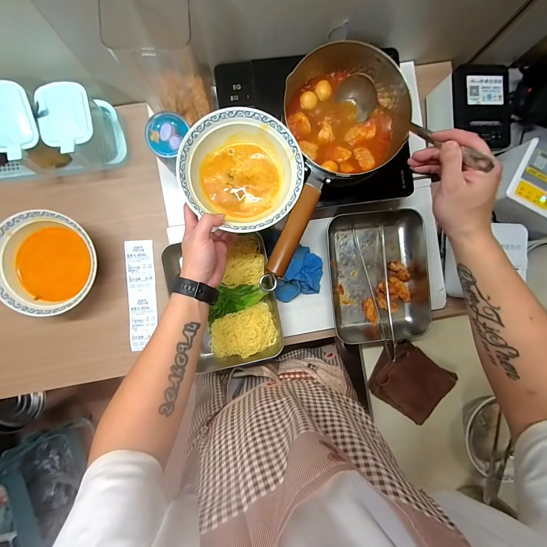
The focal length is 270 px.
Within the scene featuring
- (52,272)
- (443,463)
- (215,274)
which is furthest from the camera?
(443,463)

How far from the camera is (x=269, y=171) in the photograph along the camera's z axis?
1.469 feet

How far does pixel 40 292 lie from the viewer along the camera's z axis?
1.658 ft

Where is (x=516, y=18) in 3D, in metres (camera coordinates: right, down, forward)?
(0.452, -0.475, 0.508)

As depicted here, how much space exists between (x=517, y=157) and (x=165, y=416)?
2.528ft

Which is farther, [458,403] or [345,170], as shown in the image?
[458,403]

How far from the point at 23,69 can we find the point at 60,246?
0.297 metres

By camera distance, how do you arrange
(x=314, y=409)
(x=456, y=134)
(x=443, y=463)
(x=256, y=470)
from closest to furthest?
(x=256, y=470), (x=456, y=134), (x=314, y=409), (x=443, y=463)

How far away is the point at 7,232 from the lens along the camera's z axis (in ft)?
1.569

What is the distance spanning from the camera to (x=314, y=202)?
410 mm

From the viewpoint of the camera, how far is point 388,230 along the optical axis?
1.904 feet

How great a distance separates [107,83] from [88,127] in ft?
0.418

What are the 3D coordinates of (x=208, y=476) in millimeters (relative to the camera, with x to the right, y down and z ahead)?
(-75, 232, 303)

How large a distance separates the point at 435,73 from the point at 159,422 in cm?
84.1

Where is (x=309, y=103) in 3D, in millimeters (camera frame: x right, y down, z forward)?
(64, -300, 478)

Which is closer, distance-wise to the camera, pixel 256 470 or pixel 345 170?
pixel 256 470

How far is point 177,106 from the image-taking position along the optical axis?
1.586 feet

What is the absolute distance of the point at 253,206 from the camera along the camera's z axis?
1.461 ft

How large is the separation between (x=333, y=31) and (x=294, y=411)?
2.027 feet

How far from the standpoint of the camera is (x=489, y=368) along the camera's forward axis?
344 mm

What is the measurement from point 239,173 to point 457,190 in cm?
31.0

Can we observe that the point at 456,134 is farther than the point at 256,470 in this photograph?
Yes

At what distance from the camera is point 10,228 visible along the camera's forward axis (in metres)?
0.479
